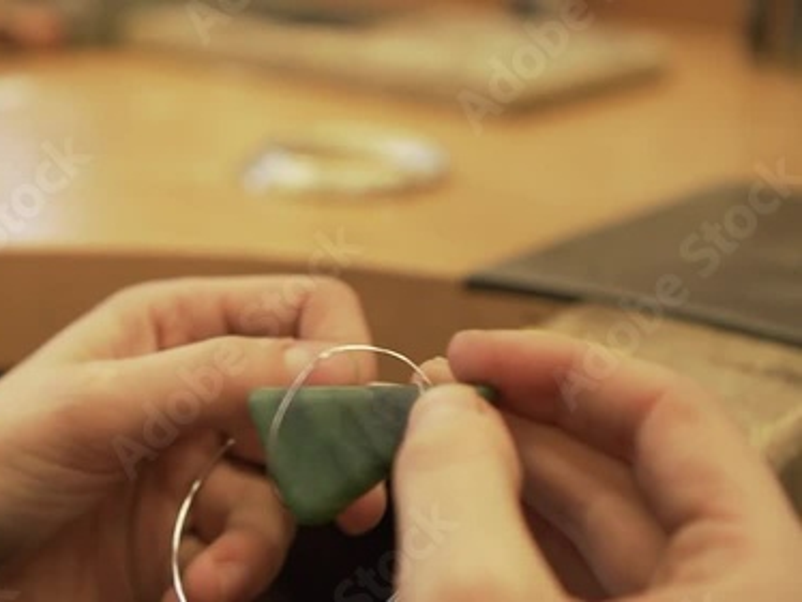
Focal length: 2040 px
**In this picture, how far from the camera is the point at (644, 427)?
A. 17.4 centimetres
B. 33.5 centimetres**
B. 33.5 centimetres

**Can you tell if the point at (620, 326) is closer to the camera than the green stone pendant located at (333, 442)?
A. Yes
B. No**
B. No

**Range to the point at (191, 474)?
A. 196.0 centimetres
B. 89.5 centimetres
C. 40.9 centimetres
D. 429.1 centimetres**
C. 40.9 centimetres

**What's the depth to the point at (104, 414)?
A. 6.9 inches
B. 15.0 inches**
B. 15.0 inches

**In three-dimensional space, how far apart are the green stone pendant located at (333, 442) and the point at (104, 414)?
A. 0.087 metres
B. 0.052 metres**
B. 0.052 metres

